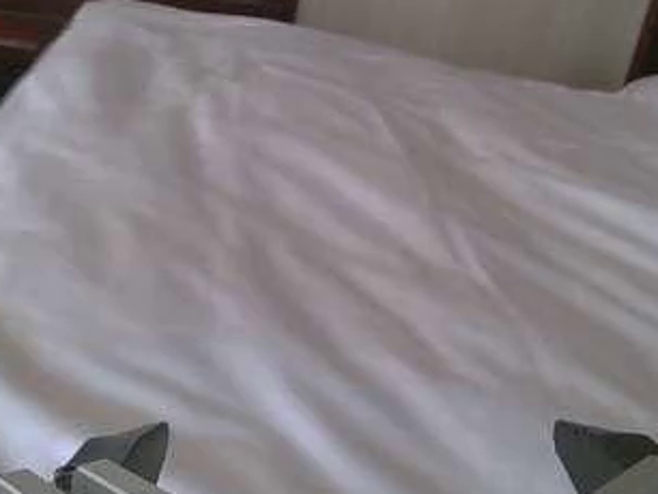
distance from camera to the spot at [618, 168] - 1.01 m
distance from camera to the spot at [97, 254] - 0.57 m
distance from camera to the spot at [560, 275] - 0.69 m
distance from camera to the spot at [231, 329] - 0.51 m
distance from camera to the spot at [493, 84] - 1.36 m
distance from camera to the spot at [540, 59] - 3.63 m
